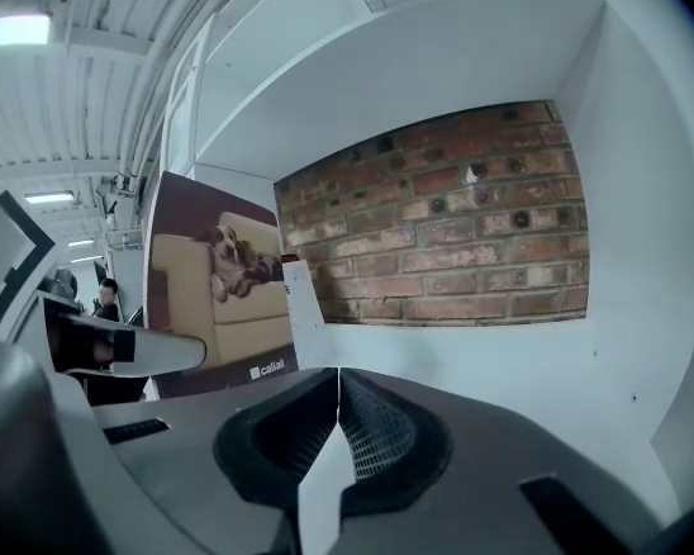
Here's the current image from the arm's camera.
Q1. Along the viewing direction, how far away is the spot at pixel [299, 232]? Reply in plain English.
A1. The camera sees the spot at pixel [299, 232] at a depth of 587 mm.

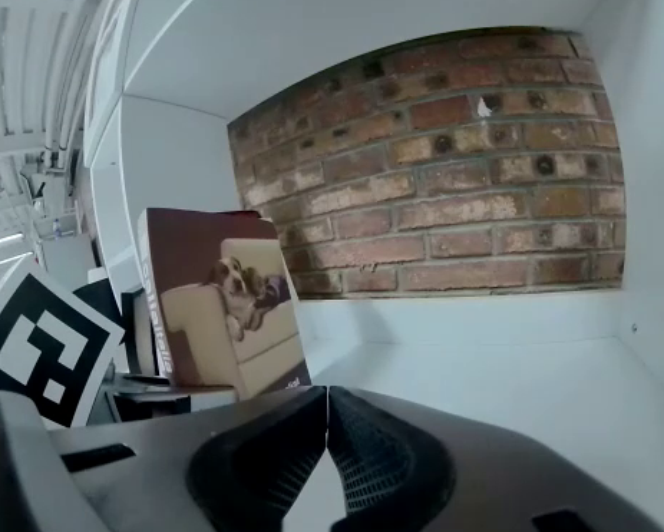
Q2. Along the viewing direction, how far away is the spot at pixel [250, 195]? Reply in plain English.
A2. The camera sees the spot at pixel [250, 195] at a depth of 529 mm.

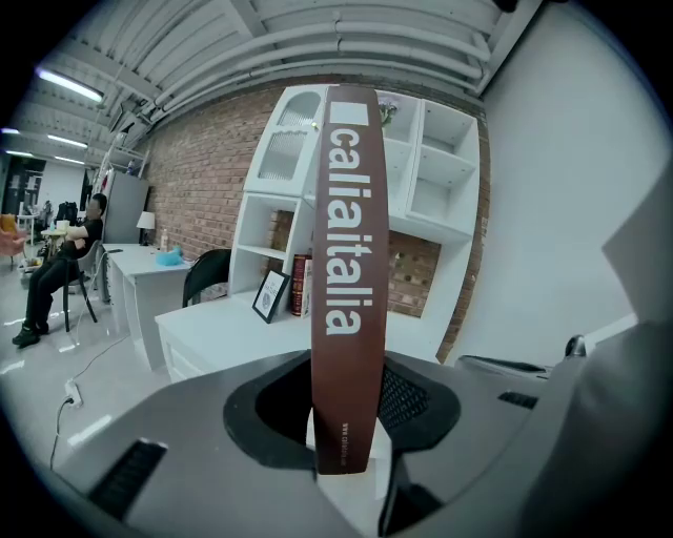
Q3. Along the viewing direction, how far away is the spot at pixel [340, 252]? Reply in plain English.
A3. The camera sees the spot at pixel [340, 252] at a depth of 77 mm.

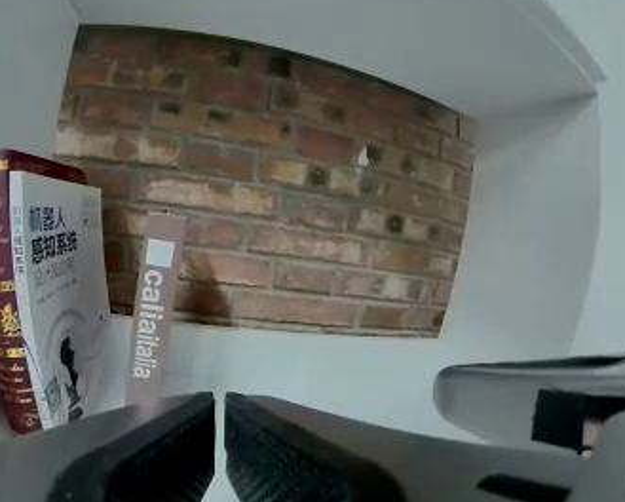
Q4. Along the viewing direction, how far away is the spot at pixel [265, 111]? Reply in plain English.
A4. The camera sees the spot at pixel [265, 111] at a depth of 443 mm.

